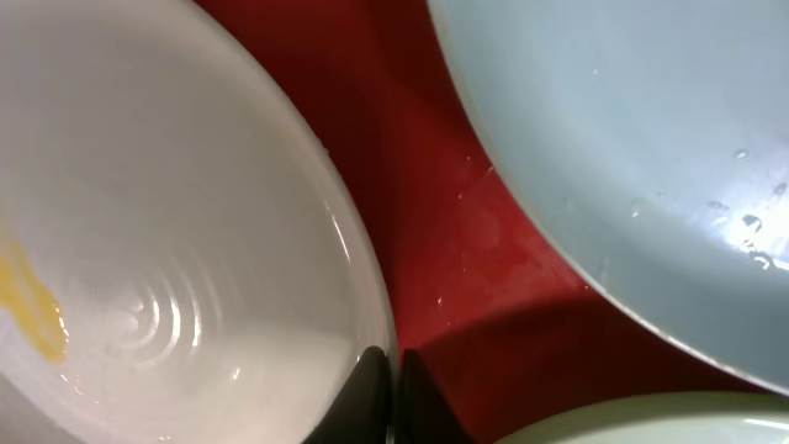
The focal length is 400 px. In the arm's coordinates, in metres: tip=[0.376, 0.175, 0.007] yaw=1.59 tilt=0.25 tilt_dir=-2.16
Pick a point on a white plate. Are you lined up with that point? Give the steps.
White plate: pixel (181, 220)
Going straight down, the gripper lands at: (400, 337)
Error right in the picture ≈ -0.058 m
Error up in the picture ≈ 0.030 m
Picture right, in the arm's axes = (cos(yaw), sin(yaw)) = (cos(1.59), sin(1.59)) = (-0.019, 1.000)
Picture up, in the arm's axes = (-sin(yaw), cos(yaw)) = (-1.000, -0.019)
Move = error right · picture right + error up · picture up = -0.058 · (-0.019, 1.000) + 0.030 · (-1.000, -0.019) = (-0.029, -0.059) m
Target = tip + move = (0.376, 0.175) + (-0.029, -0.059) = (0.347, 0.116) m
Distance to move = √((-0.029)² + (-0.059)²) = 0.066 m
Lined up (within 0.02 m)? 0.066 ≥ 0.02, so no
